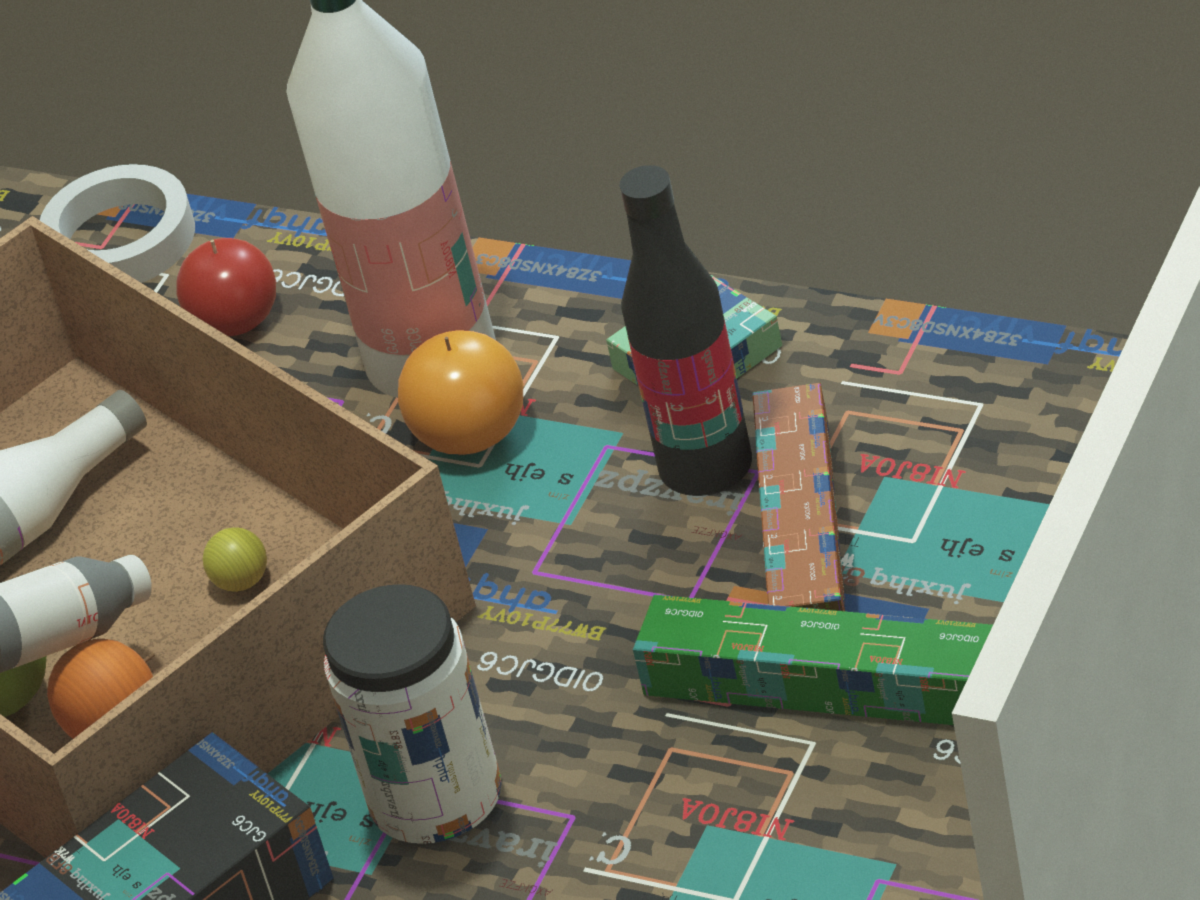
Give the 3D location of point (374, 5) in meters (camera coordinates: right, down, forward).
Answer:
(-0.244, -0.481, 4.599)

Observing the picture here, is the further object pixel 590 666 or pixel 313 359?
pixel 313 359

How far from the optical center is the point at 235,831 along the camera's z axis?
95.14 inches

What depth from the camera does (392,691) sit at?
7.827 ft

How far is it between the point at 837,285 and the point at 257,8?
33.29 inches

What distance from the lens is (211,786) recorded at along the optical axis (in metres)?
2.446

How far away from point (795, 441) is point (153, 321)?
1.384 feet

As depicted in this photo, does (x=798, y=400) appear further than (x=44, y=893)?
Yes

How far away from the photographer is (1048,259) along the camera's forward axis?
410.9cm

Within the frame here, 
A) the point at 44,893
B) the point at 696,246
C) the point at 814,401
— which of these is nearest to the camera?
the point at 44,893

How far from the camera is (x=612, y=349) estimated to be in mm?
2729

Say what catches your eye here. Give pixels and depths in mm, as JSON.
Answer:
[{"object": "ball", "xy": [234, 559], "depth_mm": 2624}]

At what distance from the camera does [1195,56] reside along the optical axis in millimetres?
4295

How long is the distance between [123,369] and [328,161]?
0.253m

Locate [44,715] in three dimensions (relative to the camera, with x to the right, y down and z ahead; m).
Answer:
(-0.340, 0.162, 2.601)

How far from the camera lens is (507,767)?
2507mm

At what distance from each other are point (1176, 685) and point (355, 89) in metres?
0.758

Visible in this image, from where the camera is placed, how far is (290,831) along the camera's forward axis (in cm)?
242.0
